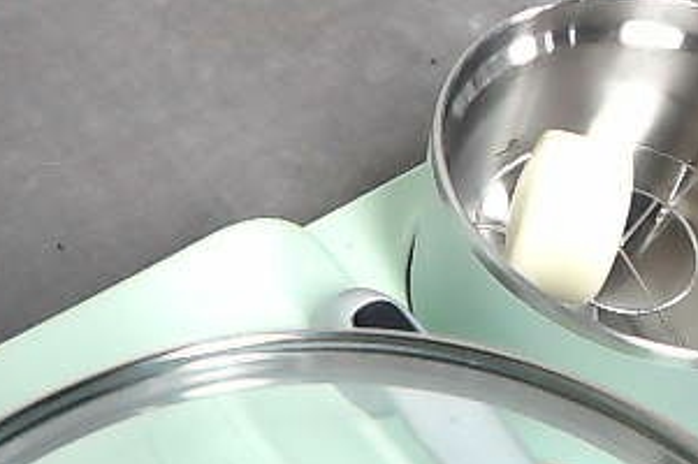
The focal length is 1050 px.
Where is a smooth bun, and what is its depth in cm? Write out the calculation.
Location: (573, 214)
Edges: (508, 207), (625, 228)
Span in the image = sqrt((625 - 508)**2 + (228 - 207)**2) = 119 px
True span ~ 4.0 cm
Depth = focal length * true span / span in the image = 1050 * 4.0 / 119 = 35.3 cm
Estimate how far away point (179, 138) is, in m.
0.533
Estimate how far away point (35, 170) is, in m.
0.516
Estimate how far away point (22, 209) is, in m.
0.503
